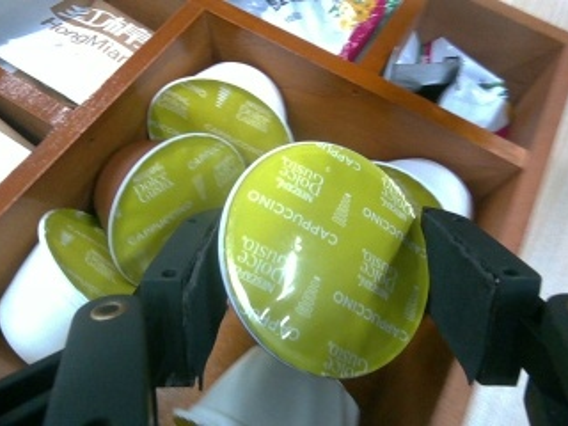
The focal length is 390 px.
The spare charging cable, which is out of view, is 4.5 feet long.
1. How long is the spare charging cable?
The spare charging cable is 4.5 feet long.
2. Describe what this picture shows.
A black gripper holds a green-topped coffee capsule above a wooden box with compartments containing more capsules and some packets.
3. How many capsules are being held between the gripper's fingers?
There is one capsule between the gripper's fingers.
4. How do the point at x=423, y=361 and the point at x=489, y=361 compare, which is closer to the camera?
The point at x=489, y=361.
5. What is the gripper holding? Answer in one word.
Capsule
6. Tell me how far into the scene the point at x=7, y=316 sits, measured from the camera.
10 cm.
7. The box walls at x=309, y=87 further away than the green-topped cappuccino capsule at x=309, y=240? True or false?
True.
